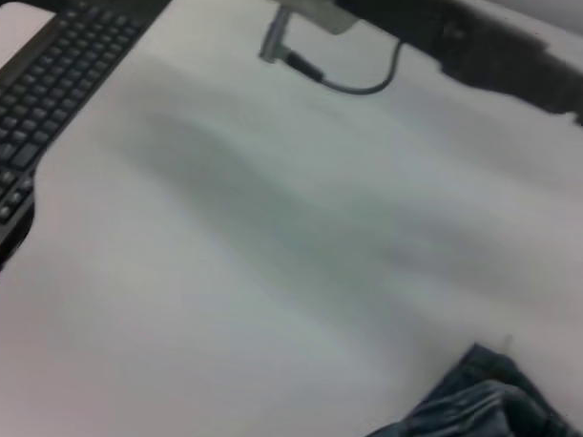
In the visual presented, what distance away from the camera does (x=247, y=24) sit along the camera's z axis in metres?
0.486

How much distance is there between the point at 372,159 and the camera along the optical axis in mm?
418

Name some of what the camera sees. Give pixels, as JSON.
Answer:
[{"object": "shorts", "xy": [491, 408]}, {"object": "black keyboard", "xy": [33, 114]}]

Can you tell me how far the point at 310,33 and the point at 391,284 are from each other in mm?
246

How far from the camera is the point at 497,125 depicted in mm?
466

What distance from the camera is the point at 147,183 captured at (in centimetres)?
37.0

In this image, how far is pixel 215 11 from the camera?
0.488 meters

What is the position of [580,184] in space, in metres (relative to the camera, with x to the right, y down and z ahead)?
(0.220, -0.026, 0.441)

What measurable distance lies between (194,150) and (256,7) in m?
0.178

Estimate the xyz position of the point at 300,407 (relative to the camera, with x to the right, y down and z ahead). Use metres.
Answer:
(0.004, 0.098, 0.301)

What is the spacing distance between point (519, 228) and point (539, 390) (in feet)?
0.387

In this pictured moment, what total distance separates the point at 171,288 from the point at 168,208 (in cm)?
5.7

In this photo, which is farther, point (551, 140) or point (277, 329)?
point (551, 140)

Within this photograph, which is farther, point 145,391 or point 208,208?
point 208,208

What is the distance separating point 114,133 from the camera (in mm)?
390

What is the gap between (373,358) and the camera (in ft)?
1.066

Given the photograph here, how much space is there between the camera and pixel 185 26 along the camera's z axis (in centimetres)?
47.1

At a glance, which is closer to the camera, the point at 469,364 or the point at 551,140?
the point at 469,364
